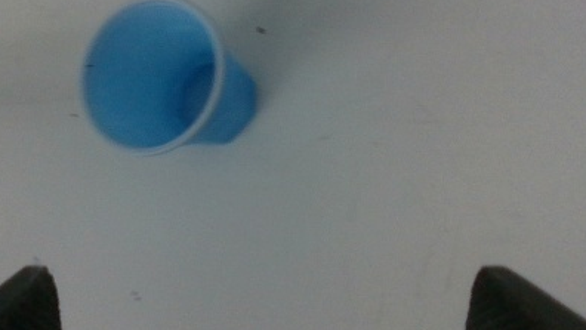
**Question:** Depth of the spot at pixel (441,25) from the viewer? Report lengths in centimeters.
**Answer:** 33.7

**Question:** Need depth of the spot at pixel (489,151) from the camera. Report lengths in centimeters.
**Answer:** 32.5

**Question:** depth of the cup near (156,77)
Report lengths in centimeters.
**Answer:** 34.2

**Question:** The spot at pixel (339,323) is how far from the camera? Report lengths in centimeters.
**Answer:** 33.4

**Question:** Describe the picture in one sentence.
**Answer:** A blue plastic cup lies on its side on a pale, lightly marked surface, with two dark gripper fingertips at the bottom corners.

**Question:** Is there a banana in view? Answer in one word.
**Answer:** No

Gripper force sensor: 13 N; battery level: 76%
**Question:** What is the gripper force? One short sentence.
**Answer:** The gripper force is 13 N.

